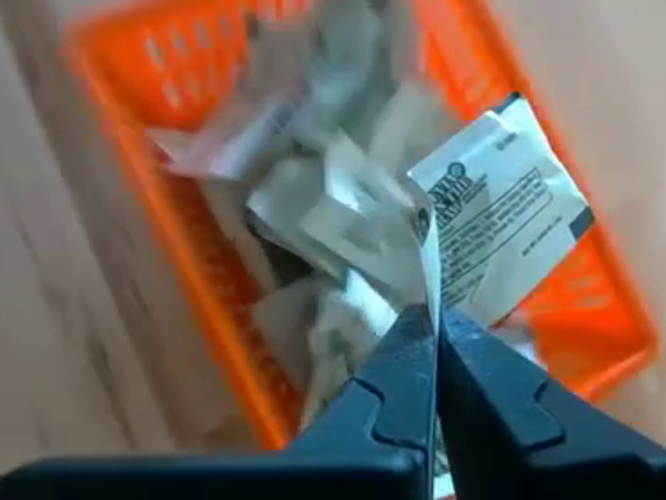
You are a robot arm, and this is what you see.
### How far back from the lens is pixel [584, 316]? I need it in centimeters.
Roughly 18.5 cm from the viewpoint.

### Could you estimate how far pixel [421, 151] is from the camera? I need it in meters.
About 0.175 m from the camera.

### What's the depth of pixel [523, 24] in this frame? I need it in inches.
9.4 in, roughly.

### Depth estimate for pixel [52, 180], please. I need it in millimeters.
The depth is 201 mm.

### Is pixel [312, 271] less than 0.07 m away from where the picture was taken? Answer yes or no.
No.

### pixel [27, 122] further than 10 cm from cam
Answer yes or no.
Yes.

